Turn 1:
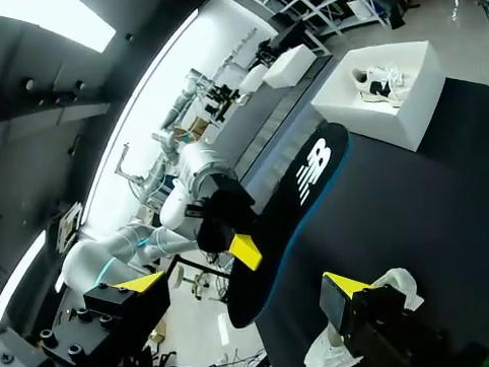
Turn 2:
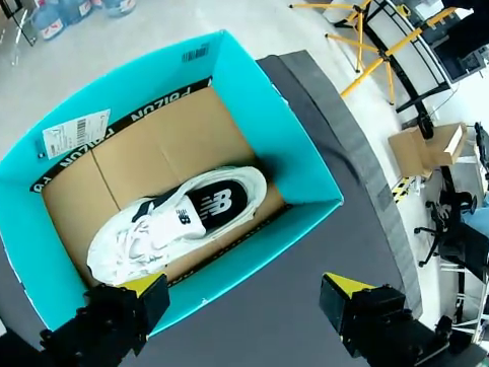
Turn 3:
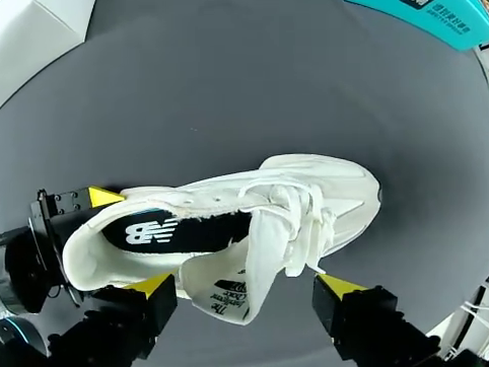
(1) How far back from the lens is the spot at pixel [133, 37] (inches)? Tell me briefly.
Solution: Approximately 8.1 inches.
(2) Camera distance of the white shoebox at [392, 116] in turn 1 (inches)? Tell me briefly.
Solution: Around 14.5 inches.
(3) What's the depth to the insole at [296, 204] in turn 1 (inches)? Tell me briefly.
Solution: Approximately 7.5 inches.
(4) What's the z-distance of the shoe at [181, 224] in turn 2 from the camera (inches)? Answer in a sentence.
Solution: The depth is 9.3 inches.
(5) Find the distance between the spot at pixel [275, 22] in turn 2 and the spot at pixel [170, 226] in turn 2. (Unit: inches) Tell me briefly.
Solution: About 77.1 inches apart.
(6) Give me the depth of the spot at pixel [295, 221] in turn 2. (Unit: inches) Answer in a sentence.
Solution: I'd estimate 10.6 inches.
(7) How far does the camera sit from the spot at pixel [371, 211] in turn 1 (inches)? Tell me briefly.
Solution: About 18.0 inches from the camera.
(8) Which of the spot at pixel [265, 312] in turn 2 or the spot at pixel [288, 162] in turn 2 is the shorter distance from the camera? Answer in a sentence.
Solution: I'd say the spot at pixel [288, 162] in turn 2.
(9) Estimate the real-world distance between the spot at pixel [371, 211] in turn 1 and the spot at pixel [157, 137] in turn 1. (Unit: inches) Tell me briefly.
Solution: Close to 50.5 inches.
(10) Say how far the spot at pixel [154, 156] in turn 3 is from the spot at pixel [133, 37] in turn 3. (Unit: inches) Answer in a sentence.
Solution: It's about 6.8 inches.
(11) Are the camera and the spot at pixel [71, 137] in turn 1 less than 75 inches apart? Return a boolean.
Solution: False
